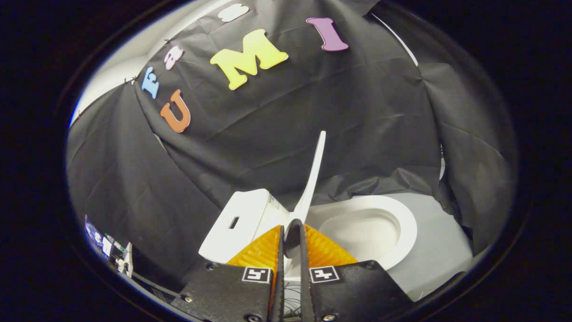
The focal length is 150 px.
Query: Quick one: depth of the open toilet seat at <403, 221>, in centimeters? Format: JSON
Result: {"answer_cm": 33.6}
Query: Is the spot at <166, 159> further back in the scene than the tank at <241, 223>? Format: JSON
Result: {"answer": true}
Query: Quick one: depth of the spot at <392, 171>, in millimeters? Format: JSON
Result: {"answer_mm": 857}
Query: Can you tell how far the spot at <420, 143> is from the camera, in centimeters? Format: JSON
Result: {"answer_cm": 63.3}
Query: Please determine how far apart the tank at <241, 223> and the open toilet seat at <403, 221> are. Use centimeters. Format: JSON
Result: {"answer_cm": 53.4}
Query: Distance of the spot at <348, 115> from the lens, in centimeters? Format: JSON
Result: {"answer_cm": 76.0}
